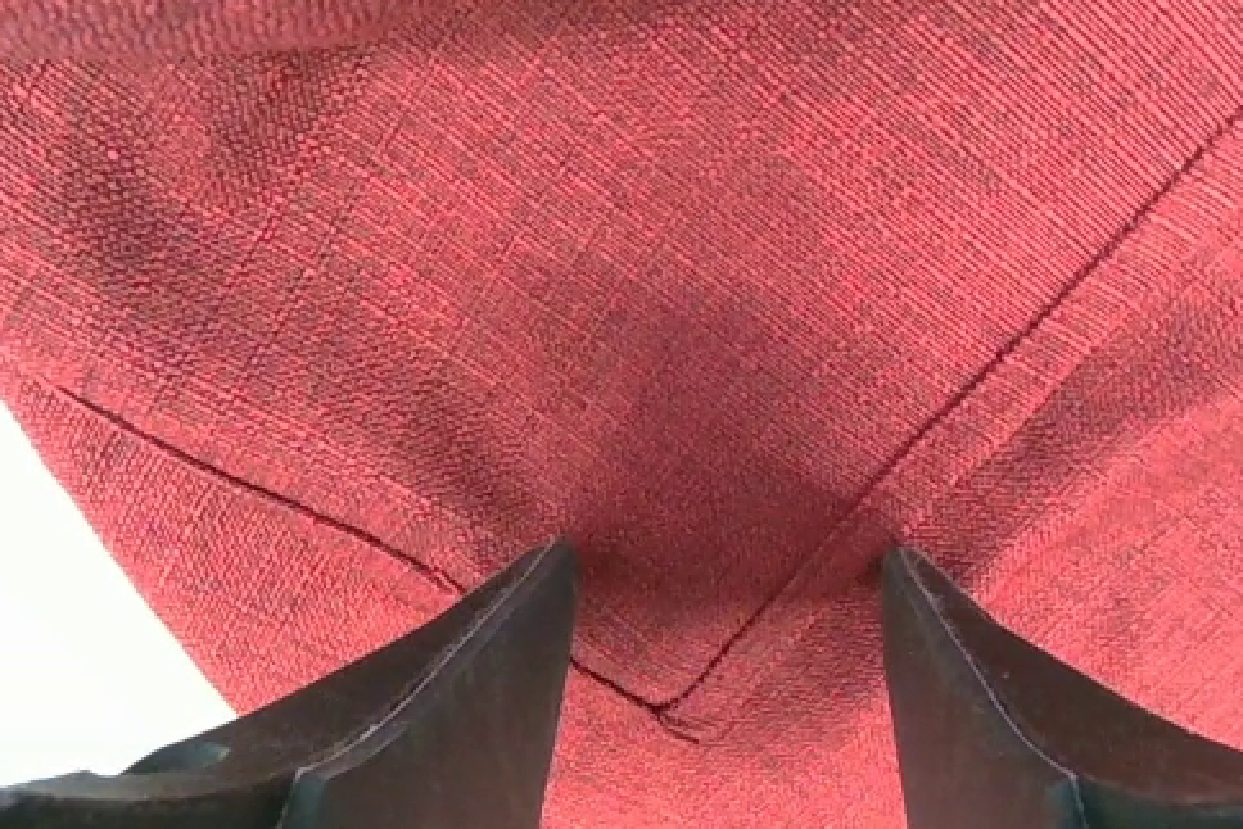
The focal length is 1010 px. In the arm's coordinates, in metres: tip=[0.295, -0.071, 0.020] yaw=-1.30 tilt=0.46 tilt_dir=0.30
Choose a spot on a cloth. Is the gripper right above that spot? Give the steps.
Cloth: at (1064, 204)
Where the gripper would land: (724, 562)
Error right in the image ~ 0.044 m
Error up in the image ~ 0.054 m
Image right, in the arm's axes = (cos(yaw), sin(yaw)) = (cos(-1.30), sin(-1.30)) = (0.267, -0.964)
Image up, in the arm's axes = (-sin(yaw), cos(yaw)) = (0.964, 0.267)
Move = error right * image right + error up * image up = 0.044 * (0.267, -0.964) + 0.054 * (0.964, 0.267) = (0.064, -0.028) m
Goal = tip + move = (0.295, -0.071) + (0.064, -0.028) = (0.359, -0.099) m
Length of the move = sqrt(0.064**2 + (-0.028)**2) = 0.070 m
Lined up (within 0.02 m)? 0.070 >= 0.02, so no
